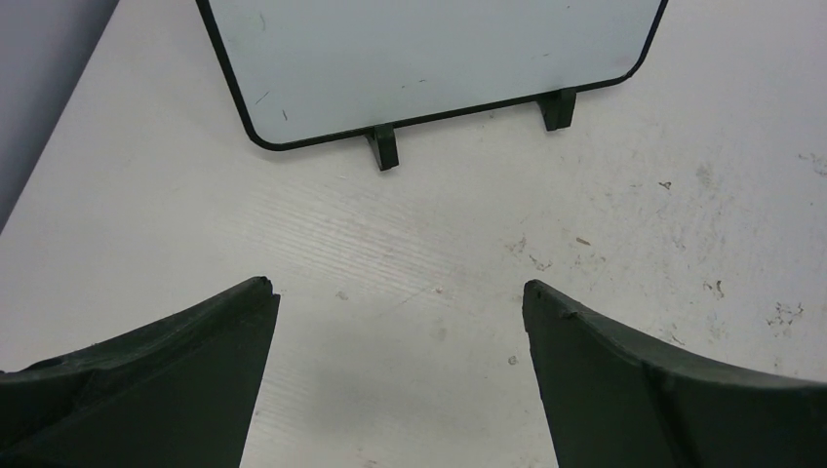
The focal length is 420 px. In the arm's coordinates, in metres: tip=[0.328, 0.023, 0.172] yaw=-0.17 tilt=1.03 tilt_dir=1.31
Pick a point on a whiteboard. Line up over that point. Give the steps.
Whiteboard: pixel (339, 67)
Spot straight below the gripper: (370, 293)
Gap right in the picture ≈ -0.026 m
Gap up in the picture ≈ 0.136 m
Picture right, in the arm's axes = (cos(yaw), sin(yaw)) = (cos(-0.17), sin(-0.17)) = (0.986, -0.169)
Picture up, in the arm's axes = (-sin(yaw), cos(yaw)) = (0.169, 0.986)
Move = gap right · picture right + gap up · picture up = -0.026 · (0.986, -0.169) + 0.136 · (0.169, 0.986) = (-0.003, 0.138) m
Goal = tip + move = (0.328, 0.023) + (-0.003, 0.138) = (0.325, 0.161) m
Length of the move = √((-0.003)² + 0.138²) = 0.138 m
Lined up to begin with (within 0.02 m)? 0.138 ≥ 0.02, so no
